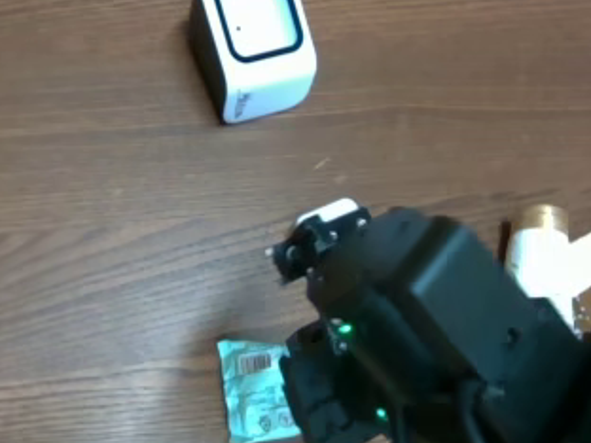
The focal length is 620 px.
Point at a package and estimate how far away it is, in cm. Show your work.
Position in the image: (252, 381)
Opposite edges: (252, 343), (264, 441)
Size in the image = √((264 − 252)² + (441 − 343)²) = 99 px
Actual size ≈ 7.6 cm
Distance = focal length × actual size ÷ size in the image = 620 × 7.6 ÷ 99 = 47.6 cm
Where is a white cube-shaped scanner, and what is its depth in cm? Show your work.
Position in the image: (249, 31)
Opposite edges: (194, 50), (304, 18)
Size in the image = √((304 − 194)² + (50 − 18)²) = 115 px
Actual size ≈ 10.1 cm
Distance = focal length × actual size ÷ size in the image = 620 × 10.1 ÷ 115 = 54.5 cm
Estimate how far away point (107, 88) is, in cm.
56.9
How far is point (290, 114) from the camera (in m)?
0.594
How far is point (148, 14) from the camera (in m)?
0.601
